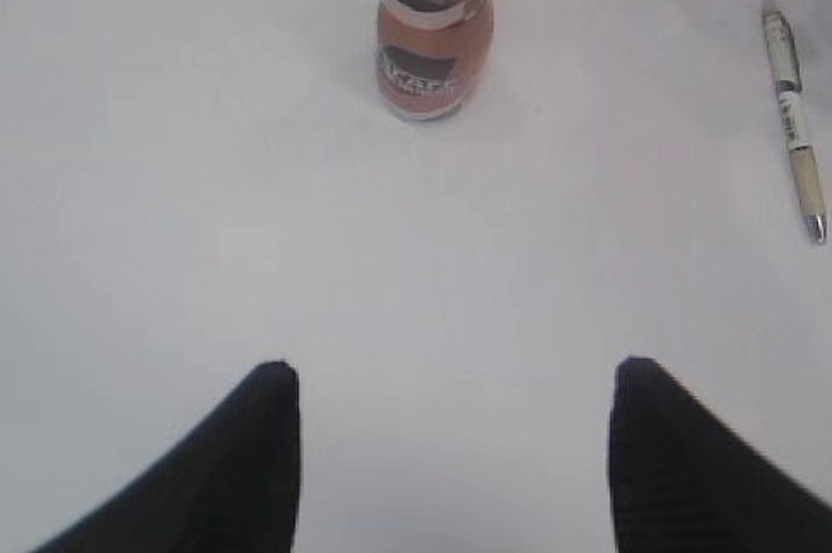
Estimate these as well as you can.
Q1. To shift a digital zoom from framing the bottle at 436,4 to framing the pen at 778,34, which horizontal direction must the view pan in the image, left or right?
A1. Right

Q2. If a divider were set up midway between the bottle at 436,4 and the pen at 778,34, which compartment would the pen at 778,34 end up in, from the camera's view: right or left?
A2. Right

